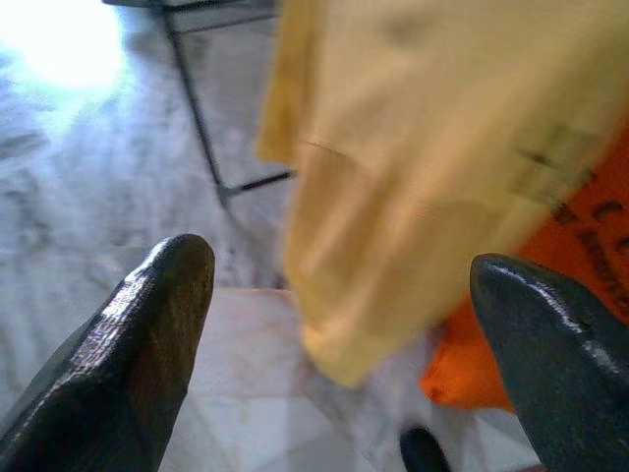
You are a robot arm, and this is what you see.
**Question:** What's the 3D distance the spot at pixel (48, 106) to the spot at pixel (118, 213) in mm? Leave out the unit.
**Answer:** 422

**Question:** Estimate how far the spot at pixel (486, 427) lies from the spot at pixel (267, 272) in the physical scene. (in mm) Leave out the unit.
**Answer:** 505

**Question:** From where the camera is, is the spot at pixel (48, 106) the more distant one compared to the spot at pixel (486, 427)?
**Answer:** yes

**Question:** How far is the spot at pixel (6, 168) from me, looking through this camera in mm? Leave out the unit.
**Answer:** 933

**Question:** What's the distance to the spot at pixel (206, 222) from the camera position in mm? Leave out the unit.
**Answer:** 889

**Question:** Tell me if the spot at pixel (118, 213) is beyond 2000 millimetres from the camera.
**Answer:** no

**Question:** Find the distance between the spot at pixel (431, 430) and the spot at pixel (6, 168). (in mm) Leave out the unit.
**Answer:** 1090

